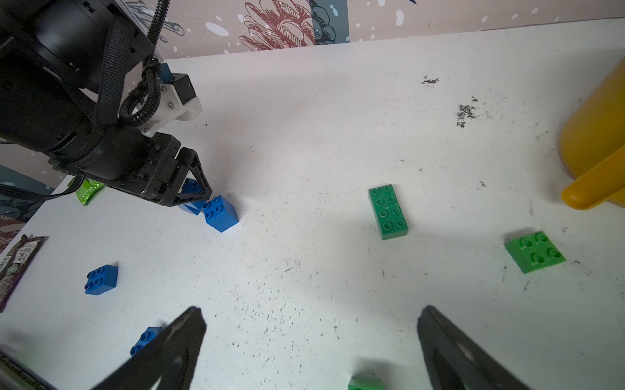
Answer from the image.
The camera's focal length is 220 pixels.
fingertip approach offset of the green oblong studded brick at pixel (385, 203):
190 mm
fingertips → the small blue brick at pixel (101, 278):
407 mm
L/R of the green oblong studded brick at pixel (385, 203) w.r.t. gripper:
Right
